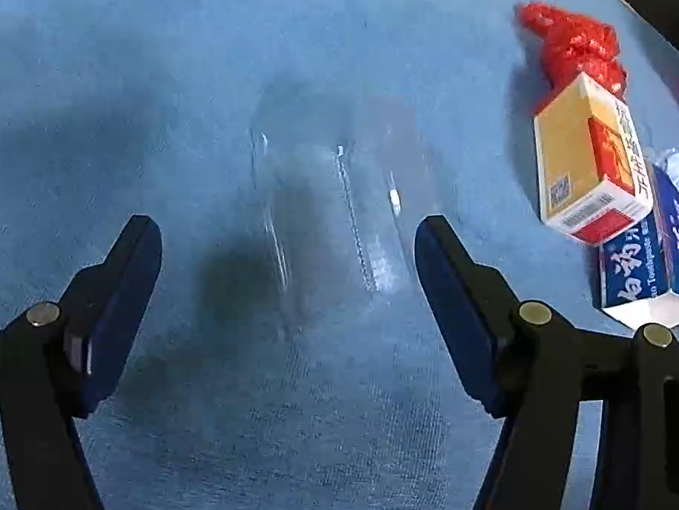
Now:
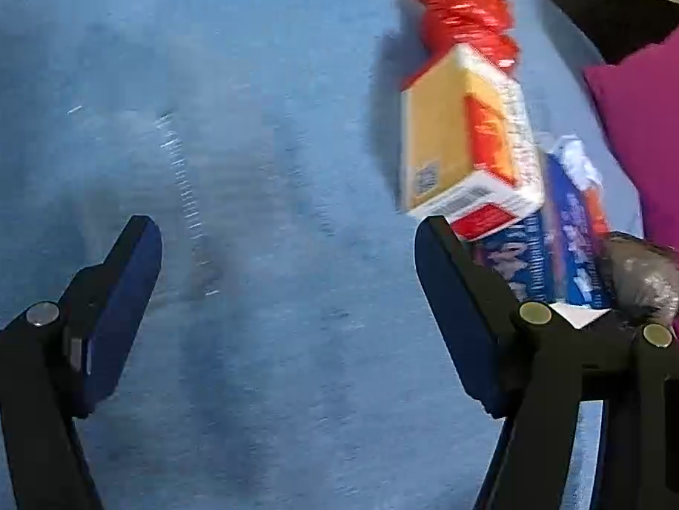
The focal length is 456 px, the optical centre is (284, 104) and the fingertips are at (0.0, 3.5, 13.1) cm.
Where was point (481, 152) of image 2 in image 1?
[605, 166]
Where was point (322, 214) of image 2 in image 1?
[474, 227]
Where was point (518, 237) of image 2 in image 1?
[635, 239]
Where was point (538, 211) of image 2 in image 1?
[650, 216]
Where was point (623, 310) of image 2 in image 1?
out of view
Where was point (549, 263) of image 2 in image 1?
[660, 261]
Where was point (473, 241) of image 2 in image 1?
[598, 245]
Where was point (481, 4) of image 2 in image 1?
[592, 35]
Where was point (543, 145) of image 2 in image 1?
[650, 159]
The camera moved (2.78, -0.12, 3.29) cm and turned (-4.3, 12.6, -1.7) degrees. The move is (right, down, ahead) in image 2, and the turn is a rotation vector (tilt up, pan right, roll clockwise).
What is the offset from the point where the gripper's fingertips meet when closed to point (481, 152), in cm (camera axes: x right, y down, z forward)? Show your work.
Same point in image 1: (605, 166)
Lens distortion: too large to triangulate
Depth: about 16.6 cm
Right of the camera: about 7.7 cm
Down from the camera: about 1.9 cm
Offset = (right, down, depth) - fingertips = (7.7, 1.9, 16.6) - (0.0, 3.5, 13.1) = (7.7, -1.6, 3.5) cm
Between the fingers? no
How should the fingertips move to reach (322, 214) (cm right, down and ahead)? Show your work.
Same point in image 1: (474, 227)
Lens distortion: too large to triangulate
Depth: about 17.1 cm
Right of the camera = (x - centre x) * depth / focal length = (322 - 284) * 17.1 / 456 = 1.4 cm
Down from the camera = (y - centre y) * depth / focal length = (214 - 104) * 17.1 / 456 = 4.1 cm
Offset = (right, down, depth) - fingertips = (1.4, 4.1, 17.1) - (0.0, 3.5, 13.1) = (1.4, 0.6, 4.0) cm
Between the fingers? no
